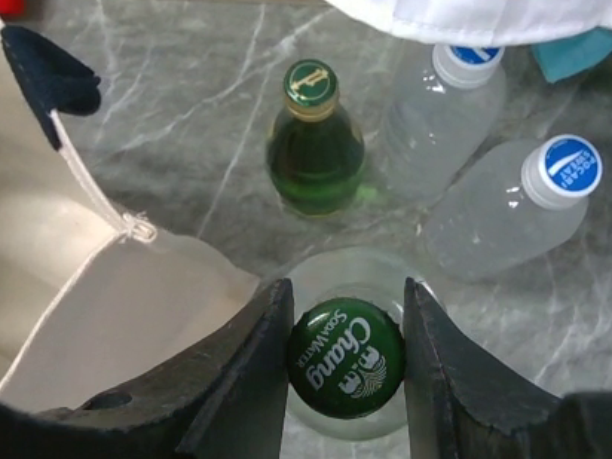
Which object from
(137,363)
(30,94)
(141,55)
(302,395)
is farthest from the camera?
(141,55)

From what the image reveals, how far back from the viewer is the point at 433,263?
0.450 m

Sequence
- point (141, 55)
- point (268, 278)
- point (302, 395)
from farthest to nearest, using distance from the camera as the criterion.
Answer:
point (141, 55)
point (268, 278)
point (302, 395)

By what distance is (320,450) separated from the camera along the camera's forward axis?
429mm

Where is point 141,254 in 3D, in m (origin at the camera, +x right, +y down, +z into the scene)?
(-0.058, 0.009, 0.217)

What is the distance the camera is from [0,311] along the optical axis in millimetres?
454

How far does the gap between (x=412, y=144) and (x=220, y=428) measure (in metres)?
0.271

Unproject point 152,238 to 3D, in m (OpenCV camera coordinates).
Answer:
(-0.051, 0.003, 0.201)

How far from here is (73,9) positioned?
0.498m

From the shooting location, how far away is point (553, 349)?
1.426 ft

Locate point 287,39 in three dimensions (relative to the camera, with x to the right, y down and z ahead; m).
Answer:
(-0.015, -0.158, 0.488)

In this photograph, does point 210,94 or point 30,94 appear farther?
point 210,94

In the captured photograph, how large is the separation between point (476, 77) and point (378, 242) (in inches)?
8.15

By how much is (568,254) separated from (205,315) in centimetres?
28.4

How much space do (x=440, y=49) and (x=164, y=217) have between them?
0.273 metres

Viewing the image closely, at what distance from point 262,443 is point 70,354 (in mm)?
126

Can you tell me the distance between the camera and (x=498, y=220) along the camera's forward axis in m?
0.293

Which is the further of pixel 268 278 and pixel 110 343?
pixel 268 278

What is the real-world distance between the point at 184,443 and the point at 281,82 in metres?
0.435

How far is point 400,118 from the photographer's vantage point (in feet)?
1.043

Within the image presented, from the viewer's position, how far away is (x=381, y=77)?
478 mm

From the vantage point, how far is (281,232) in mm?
459

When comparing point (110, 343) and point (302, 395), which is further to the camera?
point (110, 343)
